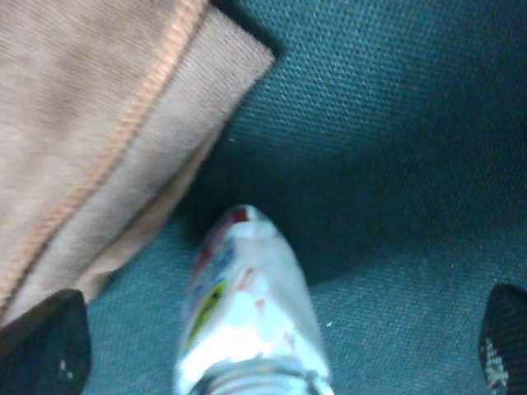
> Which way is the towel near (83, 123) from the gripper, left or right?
left
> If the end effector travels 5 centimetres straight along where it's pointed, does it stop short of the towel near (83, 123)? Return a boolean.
false
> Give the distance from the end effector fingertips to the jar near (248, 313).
0.012 metres
